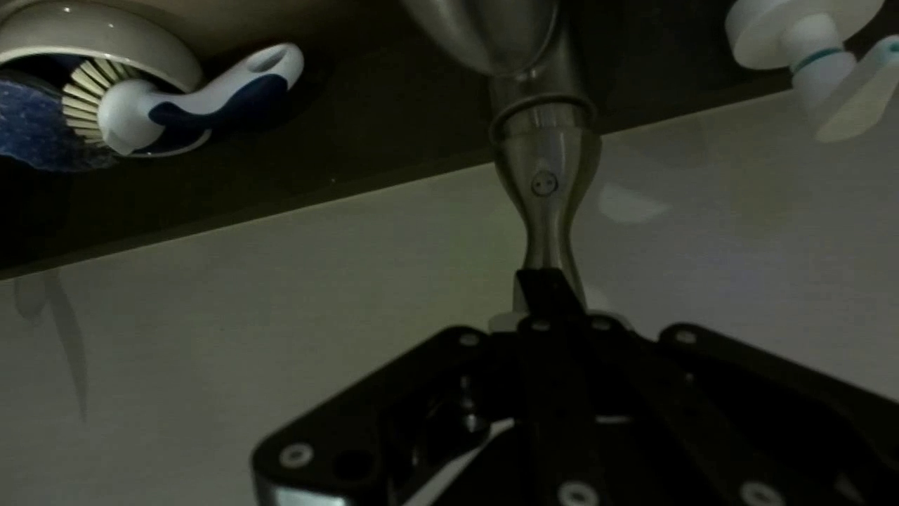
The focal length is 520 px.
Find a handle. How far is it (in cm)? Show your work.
Pixel: (251, 86)
Endpoints: (153, 122), (303, 64)
Span in pixels = √((303 − 153)² + (122 − 64)²) = 161 px
Physical span ≈ 10.8 cm
Distance from the camera = focal length × physical span ÷ span in pixels = 520 × 10.8 ÷ 161 = 34.9 cm
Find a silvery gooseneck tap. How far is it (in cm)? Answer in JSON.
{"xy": [503, 36], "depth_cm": 12.1}
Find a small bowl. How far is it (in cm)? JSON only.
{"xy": [79, 29], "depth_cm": 31.0}
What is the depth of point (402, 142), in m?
0.373
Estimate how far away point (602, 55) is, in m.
0.324
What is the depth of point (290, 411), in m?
0.369
